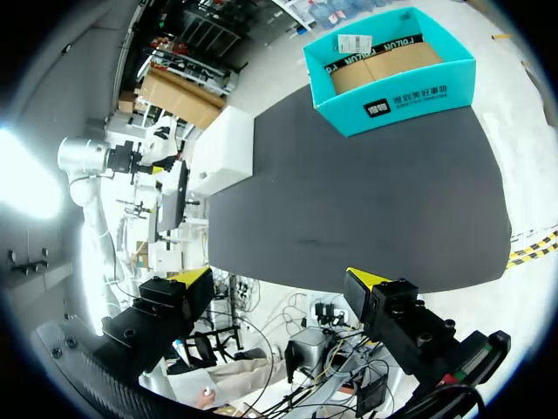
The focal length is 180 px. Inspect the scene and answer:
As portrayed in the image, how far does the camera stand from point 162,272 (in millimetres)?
3313

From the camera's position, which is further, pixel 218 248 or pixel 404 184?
pixel 218 248

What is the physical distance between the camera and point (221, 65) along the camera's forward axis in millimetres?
2942

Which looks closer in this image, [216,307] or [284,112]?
[284,112]

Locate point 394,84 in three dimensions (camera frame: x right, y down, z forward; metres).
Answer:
(0.220, -0.235, 0.248)

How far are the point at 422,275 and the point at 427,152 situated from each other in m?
0.273

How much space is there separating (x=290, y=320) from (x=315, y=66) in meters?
1.721

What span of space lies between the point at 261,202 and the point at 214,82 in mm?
3587

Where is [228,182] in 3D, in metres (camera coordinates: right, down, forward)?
(-0.233, -0.104, 0.805)

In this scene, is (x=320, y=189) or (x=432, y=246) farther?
(x=320, y=189)

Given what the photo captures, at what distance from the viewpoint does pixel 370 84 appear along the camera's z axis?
0.265 metres

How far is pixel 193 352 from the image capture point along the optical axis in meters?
2.662

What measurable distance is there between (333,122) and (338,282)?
15.74 inches

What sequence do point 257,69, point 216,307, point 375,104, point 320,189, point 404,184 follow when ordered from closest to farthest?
1. point 375,104
2. point 404,184
3. point 320,189
4. point 216,307
5. point 257,69

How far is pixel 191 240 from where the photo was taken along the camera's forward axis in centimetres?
309.4

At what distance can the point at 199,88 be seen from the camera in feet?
9.221

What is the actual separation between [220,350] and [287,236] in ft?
7.641

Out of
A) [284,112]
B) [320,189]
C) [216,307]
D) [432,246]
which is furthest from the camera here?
[216,307]

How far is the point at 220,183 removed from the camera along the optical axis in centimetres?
81.0

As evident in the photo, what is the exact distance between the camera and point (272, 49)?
2.465 metres

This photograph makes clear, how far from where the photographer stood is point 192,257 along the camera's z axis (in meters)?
3.144

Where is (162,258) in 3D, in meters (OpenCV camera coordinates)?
(-2.455, 1.098, 3.165)

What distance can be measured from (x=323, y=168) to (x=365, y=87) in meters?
0.265
